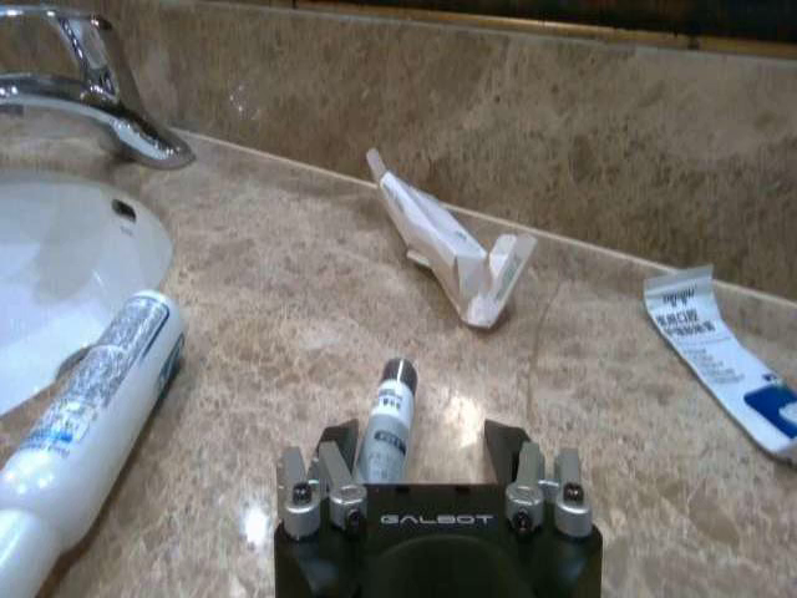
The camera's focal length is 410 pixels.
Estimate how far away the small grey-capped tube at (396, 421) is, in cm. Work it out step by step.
Actual span ≈ 2.1 cm
Opposite edges: (369, 418), (412, 424)
Span in pixels = √((412 - 369)² + (424 - 418)²) = 43 px
Distance = focal length × actual span / span in pixels = 410 × 2.1 / 43 = 20.0 cm
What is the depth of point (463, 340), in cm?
27.8
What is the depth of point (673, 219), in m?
0.32
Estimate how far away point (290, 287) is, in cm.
31.7
